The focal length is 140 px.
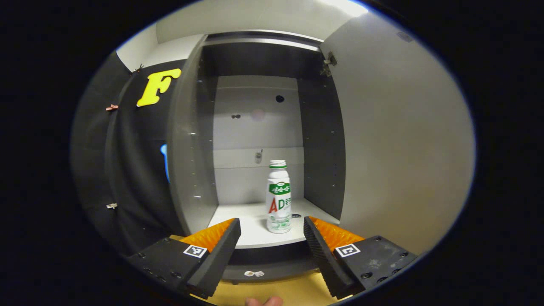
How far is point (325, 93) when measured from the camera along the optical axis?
346mm

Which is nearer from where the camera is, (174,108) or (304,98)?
(174,108)

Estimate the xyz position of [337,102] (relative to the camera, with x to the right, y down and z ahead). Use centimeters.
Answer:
(17.0, -15.3, 29.7)

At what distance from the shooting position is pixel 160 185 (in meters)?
0.536

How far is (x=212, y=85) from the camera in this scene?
42.1cm

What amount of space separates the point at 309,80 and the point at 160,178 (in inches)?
34.70

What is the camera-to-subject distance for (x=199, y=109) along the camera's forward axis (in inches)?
12.40

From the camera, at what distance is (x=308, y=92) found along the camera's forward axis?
17.88 inches

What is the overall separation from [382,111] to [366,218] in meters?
0.226

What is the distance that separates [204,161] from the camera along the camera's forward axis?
372mm

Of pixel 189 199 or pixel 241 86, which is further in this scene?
pixel 241 86

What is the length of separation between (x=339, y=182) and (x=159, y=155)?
81.2cm

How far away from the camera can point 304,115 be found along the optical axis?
508mm

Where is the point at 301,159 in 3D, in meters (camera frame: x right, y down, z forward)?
(0.121, 0.022, 0.548)

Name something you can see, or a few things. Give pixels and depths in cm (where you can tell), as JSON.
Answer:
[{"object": "bottle", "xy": [279, 197], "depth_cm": 27.8}, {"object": "cabinet door", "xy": [395, 148]}]

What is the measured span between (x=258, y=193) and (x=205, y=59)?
575 mm

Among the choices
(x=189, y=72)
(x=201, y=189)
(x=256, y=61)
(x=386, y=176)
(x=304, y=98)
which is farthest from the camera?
(x=304, y=98)

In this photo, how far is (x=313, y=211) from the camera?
0.405 metres
